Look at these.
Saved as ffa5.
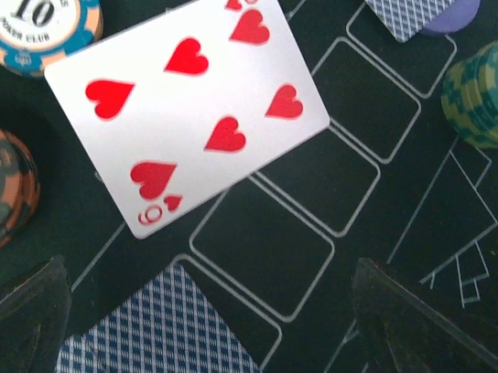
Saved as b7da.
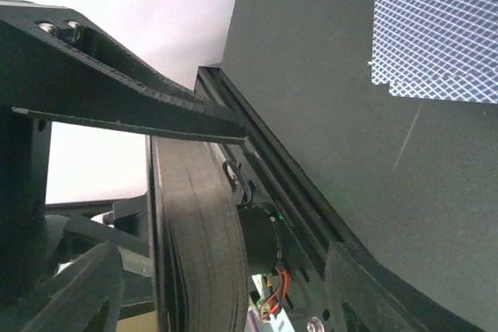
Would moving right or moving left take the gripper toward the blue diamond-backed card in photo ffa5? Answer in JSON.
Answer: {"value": "left"}
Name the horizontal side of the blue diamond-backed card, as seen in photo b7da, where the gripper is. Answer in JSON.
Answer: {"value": "left"}
